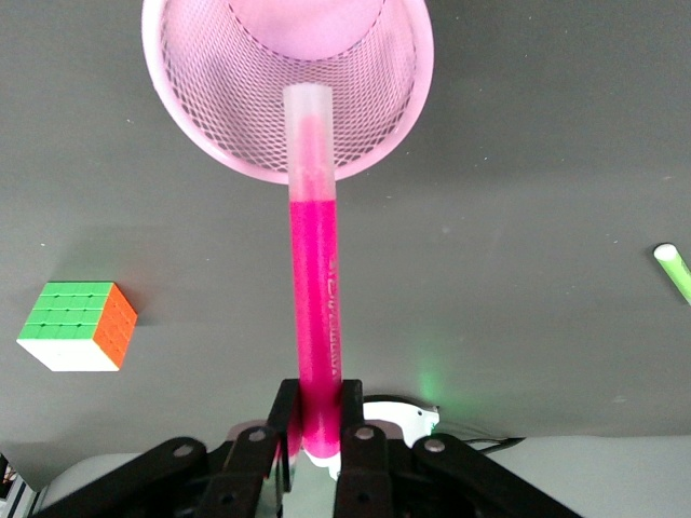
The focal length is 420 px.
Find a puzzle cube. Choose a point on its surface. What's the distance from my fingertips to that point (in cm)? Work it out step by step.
Where the fingertips would meet: at (322, 421), depth ≈ 16.4 cm
Puzzle cube: at (80, 323), depth ≈ 34.8 cm
Forward = object depth - fingertip depth = 34.8 - 16.4 = 18.4 cm
Right of the fingertips ≈ -21.5 cm
Down from the fingertips ≈ -1.2 cm
Straight-line distance = √(forward² + right² + down²) = √(18.4² + (-21.5)² + (-1.2)²) = 28.3 cm
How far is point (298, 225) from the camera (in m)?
0.132
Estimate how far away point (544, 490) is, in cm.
75.2
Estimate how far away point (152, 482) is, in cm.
9.8
